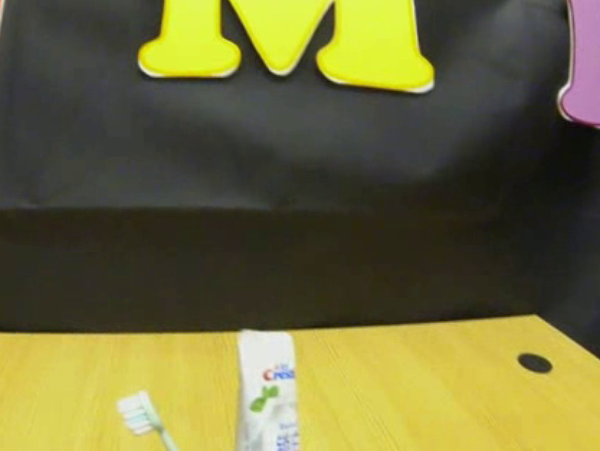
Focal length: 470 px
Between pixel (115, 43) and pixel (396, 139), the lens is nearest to pixel (115, 43).
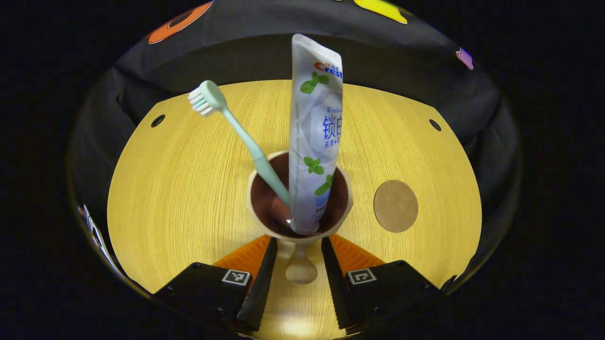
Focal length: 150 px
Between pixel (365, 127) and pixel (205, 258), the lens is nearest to pixel (205, 258).
